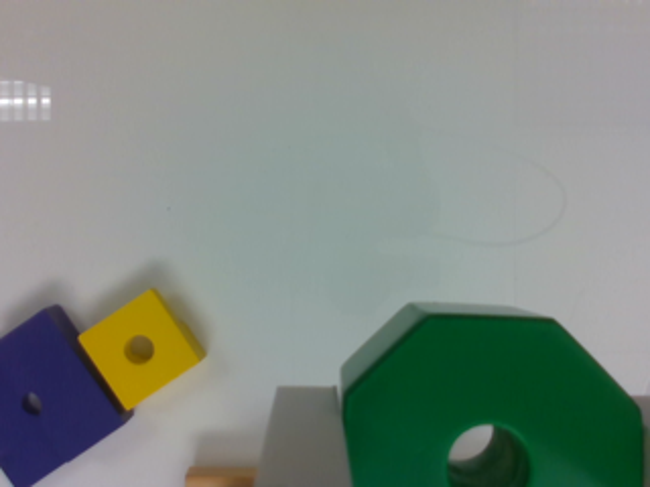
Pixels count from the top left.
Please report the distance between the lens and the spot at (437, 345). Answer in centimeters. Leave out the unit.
10
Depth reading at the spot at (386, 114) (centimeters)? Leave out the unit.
36
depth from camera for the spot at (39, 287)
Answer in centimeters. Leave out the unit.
37
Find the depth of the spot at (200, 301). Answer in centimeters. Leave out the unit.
37
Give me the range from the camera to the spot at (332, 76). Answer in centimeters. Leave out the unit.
36
